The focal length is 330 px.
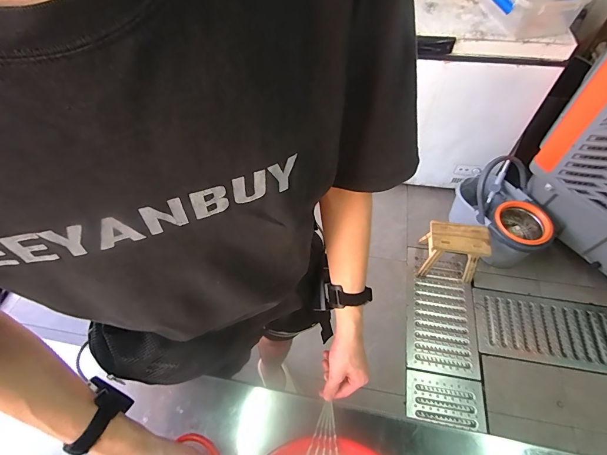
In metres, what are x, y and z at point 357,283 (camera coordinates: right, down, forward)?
(0.077, 0.080, 0.478)

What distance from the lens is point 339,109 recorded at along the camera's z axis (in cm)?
26.8

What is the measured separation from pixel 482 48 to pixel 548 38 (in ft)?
0.672

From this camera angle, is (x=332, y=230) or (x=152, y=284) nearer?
(x=152, y=284)

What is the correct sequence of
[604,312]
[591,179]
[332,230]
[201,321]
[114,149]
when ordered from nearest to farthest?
[114,149] → [201,321] → [332,230] → [591,179] → [604,312]

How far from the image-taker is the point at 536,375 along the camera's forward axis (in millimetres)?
1290

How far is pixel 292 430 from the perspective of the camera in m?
0.570

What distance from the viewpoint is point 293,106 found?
9.31 inches

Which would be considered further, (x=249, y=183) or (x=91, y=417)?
(x=91, y=417)

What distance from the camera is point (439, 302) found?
1.476 m

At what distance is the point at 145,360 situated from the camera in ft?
1.423

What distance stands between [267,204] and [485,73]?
152.2cm

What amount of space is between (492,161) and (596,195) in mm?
425

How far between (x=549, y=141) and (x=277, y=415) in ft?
4.635

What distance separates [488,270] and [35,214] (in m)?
1.701

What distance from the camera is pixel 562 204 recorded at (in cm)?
135.7

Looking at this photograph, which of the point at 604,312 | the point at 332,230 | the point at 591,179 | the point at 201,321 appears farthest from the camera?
the point at 604,312

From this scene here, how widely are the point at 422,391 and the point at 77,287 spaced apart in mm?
1322

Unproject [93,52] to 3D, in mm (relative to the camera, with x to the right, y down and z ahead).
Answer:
(-98, -82, 155)

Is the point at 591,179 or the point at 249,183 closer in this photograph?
the point at 249,183

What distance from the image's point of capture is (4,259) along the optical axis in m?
0.244

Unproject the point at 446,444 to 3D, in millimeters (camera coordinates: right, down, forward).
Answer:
(236, 360, 550)

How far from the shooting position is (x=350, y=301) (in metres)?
0.489
